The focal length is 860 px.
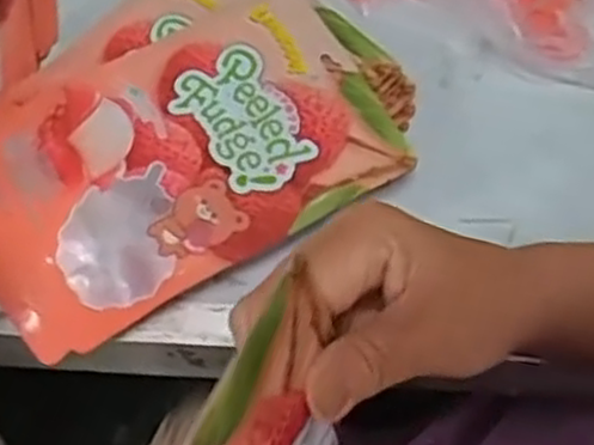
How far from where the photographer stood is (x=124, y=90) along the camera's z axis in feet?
1.733

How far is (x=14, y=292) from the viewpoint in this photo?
493 mm

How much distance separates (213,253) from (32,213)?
0.114 m

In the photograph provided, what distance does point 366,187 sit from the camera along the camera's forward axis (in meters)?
0.488

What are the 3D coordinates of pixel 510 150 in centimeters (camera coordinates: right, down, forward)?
(13.8, -4.7, 54.9)

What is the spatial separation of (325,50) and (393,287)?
0.270 meters

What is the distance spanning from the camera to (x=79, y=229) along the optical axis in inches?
19.33

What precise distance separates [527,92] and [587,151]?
5.7 cm

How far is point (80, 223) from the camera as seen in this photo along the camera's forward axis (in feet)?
1.616

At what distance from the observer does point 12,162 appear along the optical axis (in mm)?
521

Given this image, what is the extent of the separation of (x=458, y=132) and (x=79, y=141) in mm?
238

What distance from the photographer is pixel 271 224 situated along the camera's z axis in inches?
19.15

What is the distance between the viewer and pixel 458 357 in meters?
0.298

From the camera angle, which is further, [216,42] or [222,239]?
[216,42]

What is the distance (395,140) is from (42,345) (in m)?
0.230

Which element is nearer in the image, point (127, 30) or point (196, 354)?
point (196, 354)

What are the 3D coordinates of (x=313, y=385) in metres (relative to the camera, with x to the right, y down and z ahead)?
(0.005, 0.050, 0.266)

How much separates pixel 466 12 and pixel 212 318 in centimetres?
26.6

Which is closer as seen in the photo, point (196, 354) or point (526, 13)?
point (196, 354)

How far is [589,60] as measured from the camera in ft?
1.865

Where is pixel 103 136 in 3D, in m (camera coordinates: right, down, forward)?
(-0.114, -0.050, 0.510)
